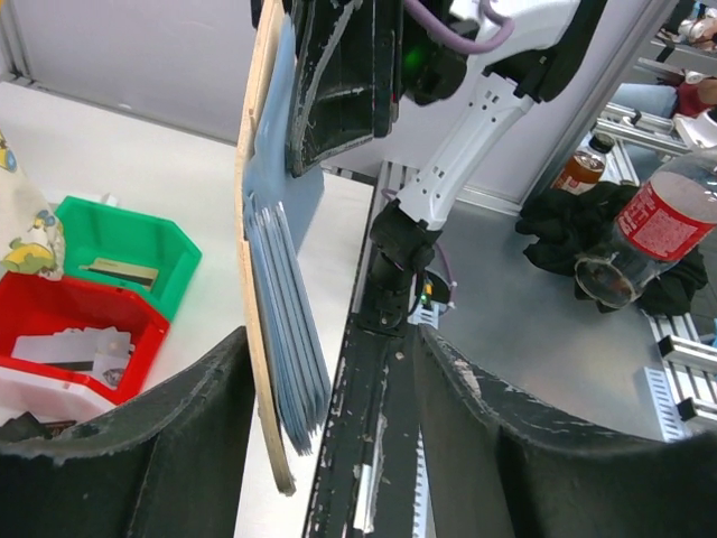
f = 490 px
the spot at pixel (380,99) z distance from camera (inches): 9.3
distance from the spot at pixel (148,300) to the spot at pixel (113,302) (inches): 1.5
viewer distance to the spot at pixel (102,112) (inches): 33.5
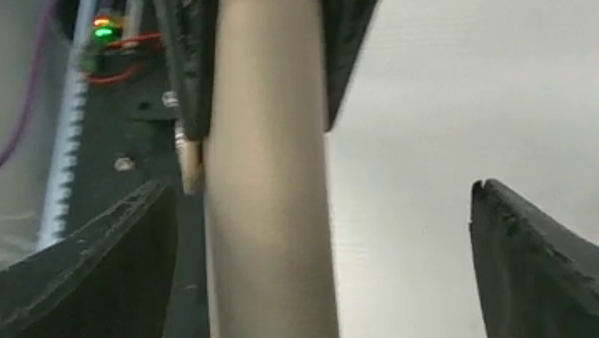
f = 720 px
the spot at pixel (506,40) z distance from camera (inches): 18.1
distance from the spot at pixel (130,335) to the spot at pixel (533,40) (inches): 15.7
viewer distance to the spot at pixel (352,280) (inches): 17.2
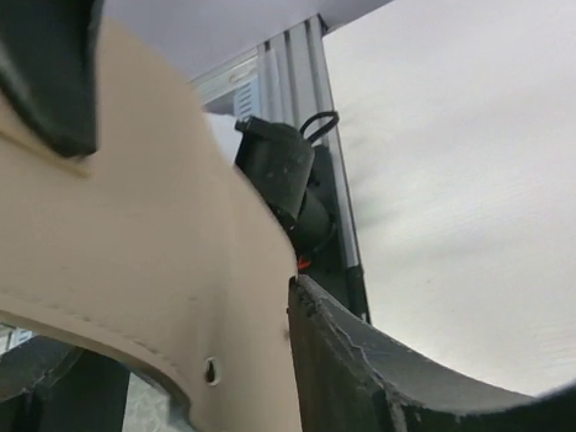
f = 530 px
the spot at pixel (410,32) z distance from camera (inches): 23.7
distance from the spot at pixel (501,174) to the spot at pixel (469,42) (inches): 6.3
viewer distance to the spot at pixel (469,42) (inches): 21.9
